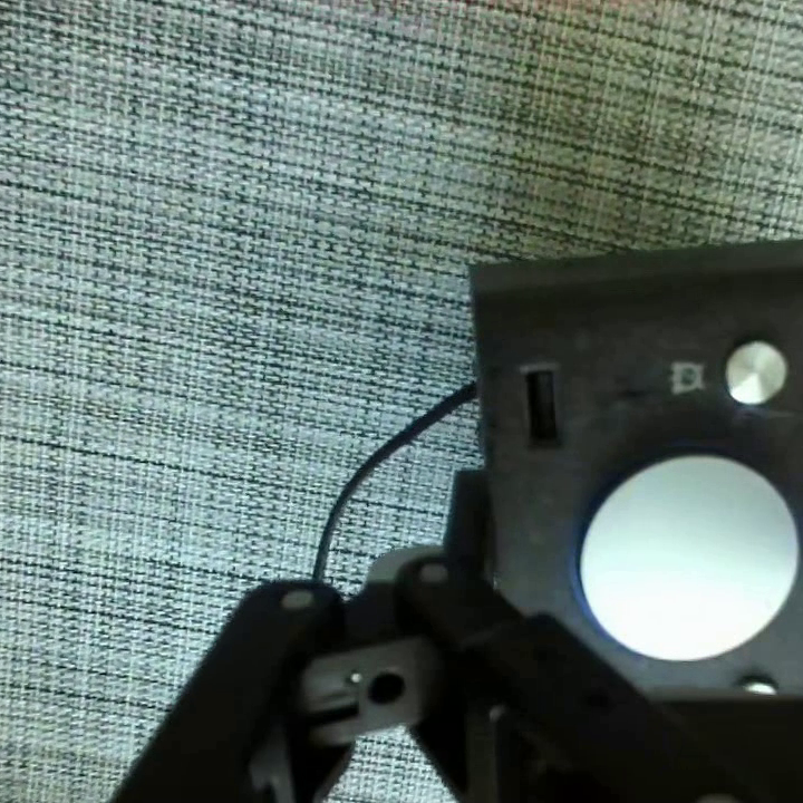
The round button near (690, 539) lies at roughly 6 inches from the camera.
